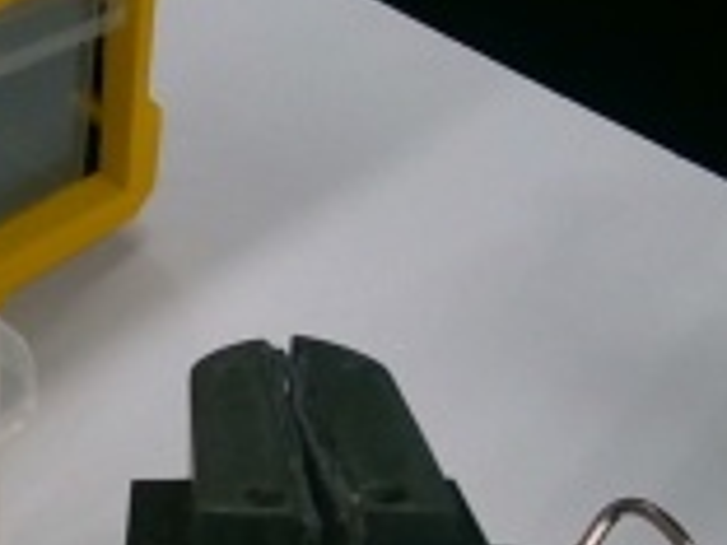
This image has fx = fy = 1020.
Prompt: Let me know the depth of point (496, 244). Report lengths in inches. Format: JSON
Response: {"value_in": 16.4}

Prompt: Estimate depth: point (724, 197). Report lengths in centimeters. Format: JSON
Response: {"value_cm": 47.2}

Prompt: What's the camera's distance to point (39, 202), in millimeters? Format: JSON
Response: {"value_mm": 334}

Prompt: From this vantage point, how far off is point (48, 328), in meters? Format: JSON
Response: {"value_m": 0.328}

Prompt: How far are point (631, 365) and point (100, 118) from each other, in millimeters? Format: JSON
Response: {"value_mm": 206}

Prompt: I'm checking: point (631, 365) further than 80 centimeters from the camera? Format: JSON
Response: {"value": false}

